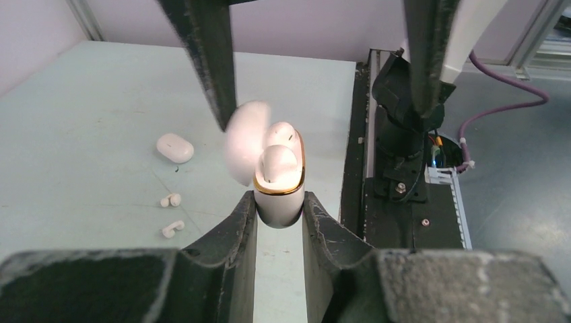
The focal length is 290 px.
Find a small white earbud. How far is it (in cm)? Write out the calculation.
Pixel: (177, 225)
Edge pixels: (164, 235), (183, 223)
Span in the image = sqrt((183 - 164)^2 + (235 - 223)^2) = 22 px
True span: about 2.7 cm
Depth = focal length * true span / span in the image = 290 * 2.7 / 22 = 35.6 cm
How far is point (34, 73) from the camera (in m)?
0.64
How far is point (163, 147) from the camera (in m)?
0.45
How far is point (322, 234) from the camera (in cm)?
9.0
